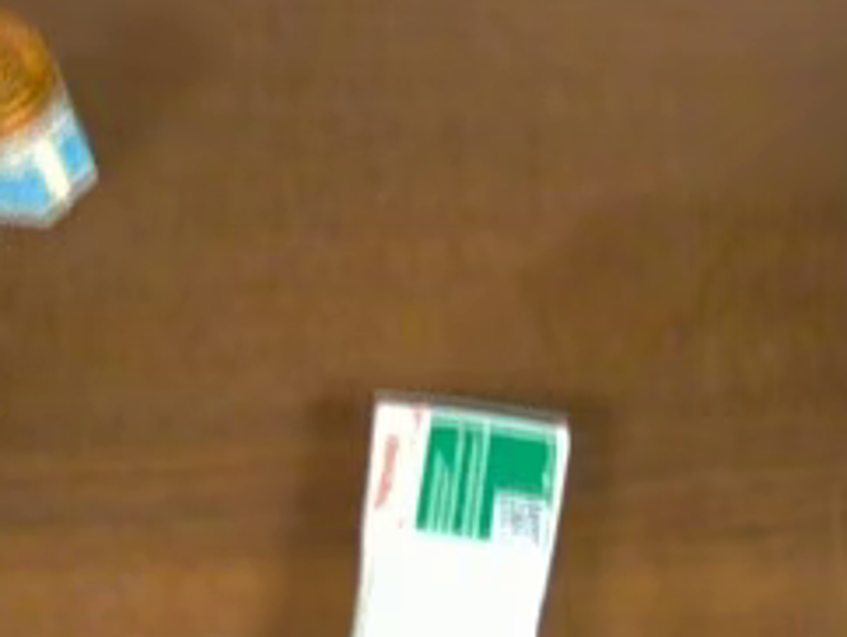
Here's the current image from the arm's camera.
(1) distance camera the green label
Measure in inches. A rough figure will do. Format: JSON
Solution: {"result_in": 11}
